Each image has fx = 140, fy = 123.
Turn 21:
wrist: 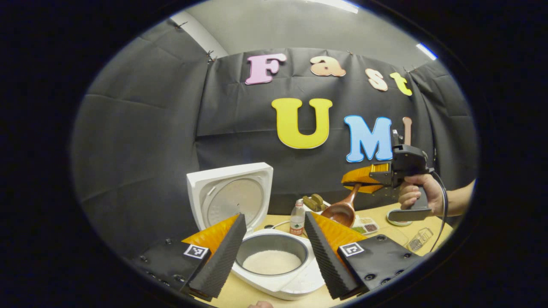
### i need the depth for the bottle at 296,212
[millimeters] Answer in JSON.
{"estimate_mm": 556}

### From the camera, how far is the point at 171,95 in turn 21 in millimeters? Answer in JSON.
{"estimate_mm": 547}

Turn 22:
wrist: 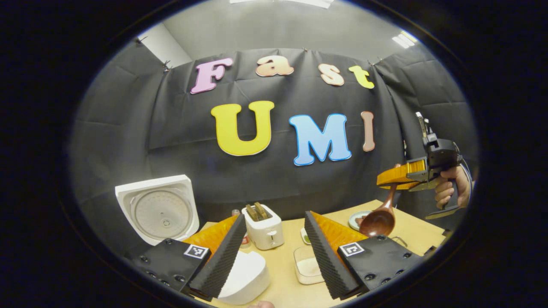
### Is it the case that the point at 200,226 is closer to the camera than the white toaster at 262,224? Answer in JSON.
{"estimate": false}

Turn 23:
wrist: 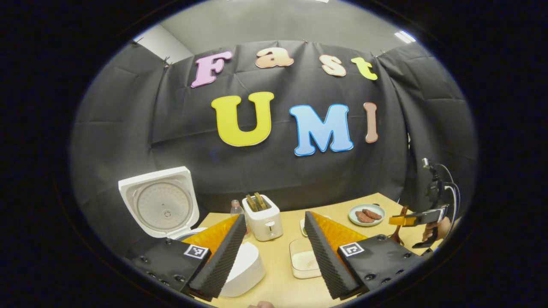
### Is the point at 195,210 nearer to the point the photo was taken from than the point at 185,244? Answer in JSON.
{"estimate": false}

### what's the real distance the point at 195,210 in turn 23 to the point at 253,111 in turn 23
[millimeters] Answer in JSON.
{"estimate_mm": 634}

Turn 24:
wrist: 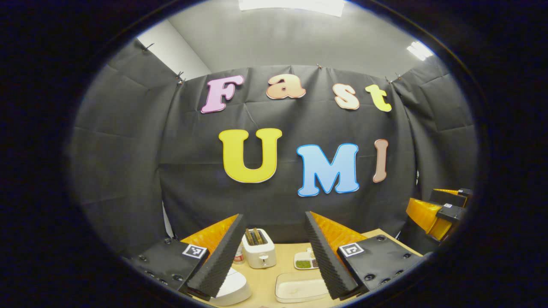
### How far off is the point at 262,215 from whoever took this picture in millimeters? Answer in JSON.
{"estimate_mm": 651}

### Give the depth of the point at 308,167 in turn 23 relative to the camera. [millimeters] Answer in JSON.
{"estimate_mm": 778}

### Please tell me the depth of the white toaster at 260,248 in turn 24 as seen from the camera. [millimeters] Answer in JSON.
{"estimate_mm": 425}

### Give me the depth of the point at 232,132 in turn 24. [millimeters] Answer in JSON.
{"estimate_mm": 673}

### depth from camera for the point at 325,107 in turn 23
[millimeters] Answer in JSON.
{"estimate_mm": 743}

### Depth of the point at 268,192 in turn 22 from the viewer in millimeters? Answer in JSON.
{"estimate_mm": 765}

